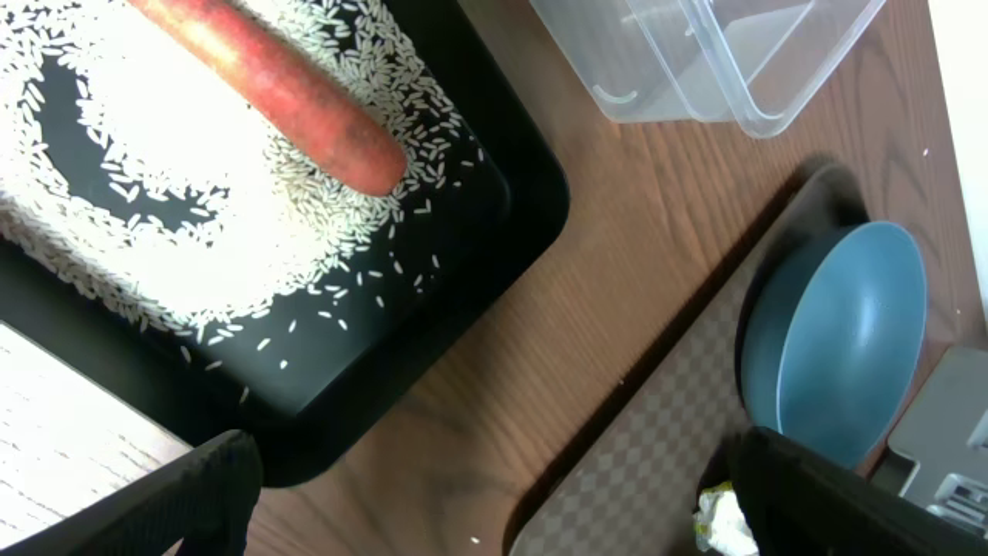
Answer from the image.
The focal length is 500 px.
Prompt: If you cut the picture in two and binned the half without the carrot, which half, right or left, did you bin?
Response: right

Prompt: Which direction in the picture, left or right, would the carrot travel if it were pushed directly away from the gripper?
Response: left

